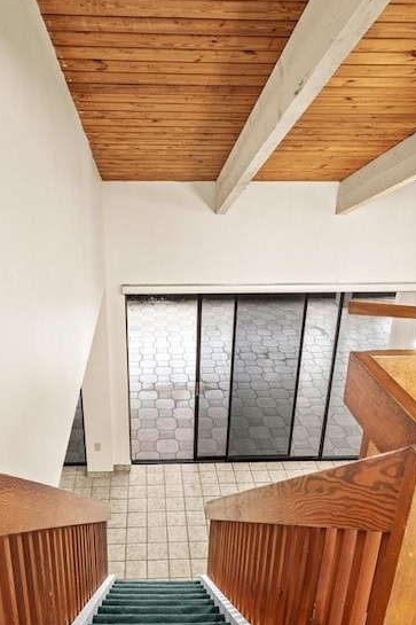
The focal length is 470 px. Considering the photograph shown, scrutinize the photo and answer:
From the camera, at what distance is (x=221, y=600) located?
2865mm

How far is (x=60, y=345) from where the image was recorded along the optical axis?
2354 millimetres

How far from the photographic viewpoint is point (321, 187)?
15.4 ft

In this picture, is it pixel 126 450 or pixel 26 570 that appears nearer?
pixel 26 570

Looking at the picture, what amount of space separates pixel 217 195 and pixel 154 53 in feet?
7.36

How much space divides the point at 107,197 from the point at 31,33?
2726mm

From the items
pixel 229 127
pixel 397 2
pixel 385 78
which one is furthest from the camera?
pixel 229 127

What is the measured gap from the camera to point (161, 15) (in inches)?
76.1

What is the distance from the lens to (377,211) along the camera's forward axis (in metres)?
4.86

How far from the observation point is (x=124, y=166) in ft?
13.2

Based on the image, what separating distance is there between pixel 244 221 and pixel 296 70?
268 cm

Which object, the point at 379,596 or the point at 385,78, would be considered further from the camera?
the point at 385,78

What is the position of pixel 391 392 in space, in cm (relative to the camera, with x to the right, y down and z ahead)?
(36, 16, 99)

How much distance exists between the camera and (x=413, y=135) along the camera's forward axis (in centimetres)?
358

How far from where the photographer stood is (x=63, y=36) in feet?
6.72

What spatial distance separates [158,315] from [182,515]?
5.14m

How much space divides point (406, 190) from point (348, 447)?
10.3 feet

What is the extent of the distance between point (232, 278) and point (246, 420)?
2.19 m

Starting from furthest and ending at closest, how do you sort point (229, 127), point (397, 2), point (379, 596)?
1. point (229, 127)
2. point (397, 2)
3. point (379, 596)

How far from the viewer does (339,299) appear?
512 cm

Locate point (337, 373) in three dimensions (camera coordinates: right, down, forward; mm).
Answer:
(1723, 809, 6615)

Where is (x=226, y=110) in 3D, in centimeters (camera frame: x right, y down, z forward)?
(11, -126, 291)

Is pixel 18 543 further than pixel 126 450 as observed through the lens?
No
